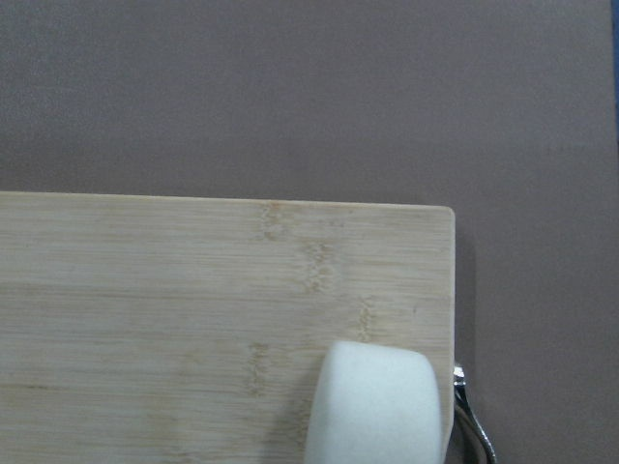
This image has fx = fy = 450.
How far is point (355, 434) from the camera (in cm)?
12.6
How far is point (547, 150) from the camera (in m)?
0.188
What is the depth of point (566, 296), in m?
0.182
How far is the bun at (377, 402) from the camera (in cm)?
13.5
